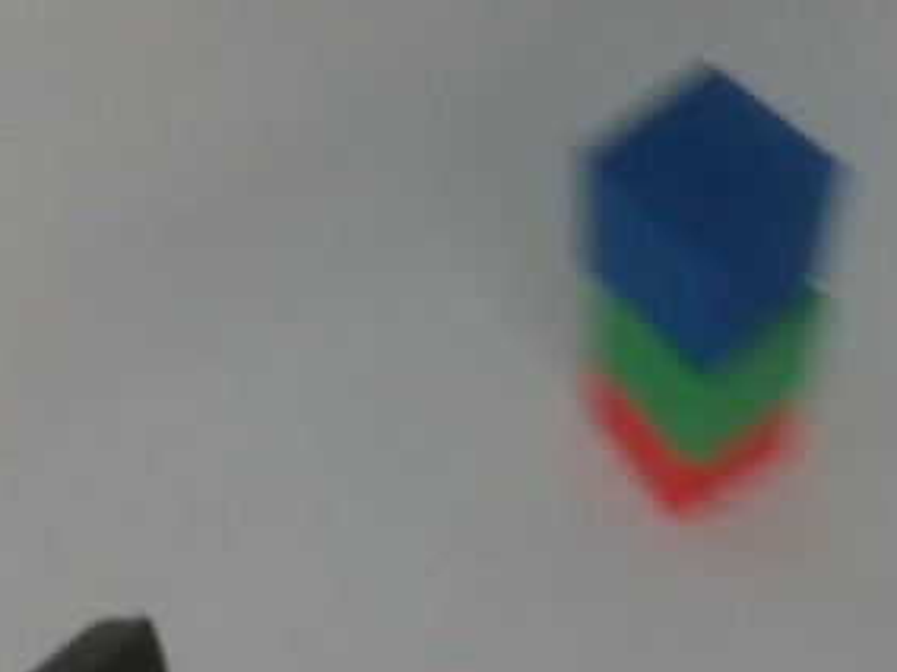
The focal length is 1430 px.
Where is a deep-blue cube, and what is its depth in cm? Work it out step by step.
Location: (714, 179)
Edges: (625, 128), (793, 296)
Apparent size = sqrt((793 - 625)^2 + (296 - 128)^2) = 238 px
Actual size: about 6.3 cm
Depth = focal length * actual size / apparent size = 1430 * 6.3 / 238 = 37.9 cm
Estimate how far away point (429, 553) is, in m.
0.47
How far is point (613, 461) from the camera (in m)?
0.49
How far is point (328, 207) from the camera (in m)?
0.55
